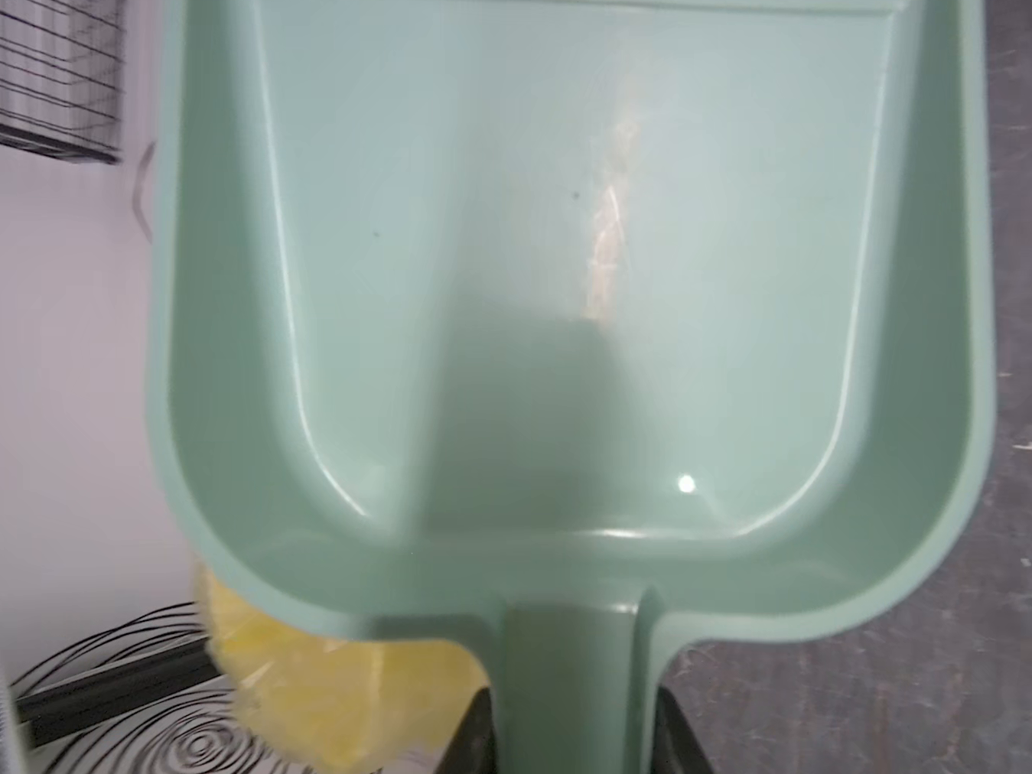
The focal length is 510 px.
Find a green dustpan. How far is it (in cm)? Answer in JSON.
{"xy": [572, 339], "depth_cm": 11.6}
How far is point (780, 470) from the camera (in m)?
0.11
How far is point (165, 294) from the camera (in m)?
0.09
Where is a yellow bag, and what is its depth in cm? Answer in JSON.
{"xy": [343, 724], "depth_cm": 24.5}
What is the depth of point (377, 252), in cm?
11.4
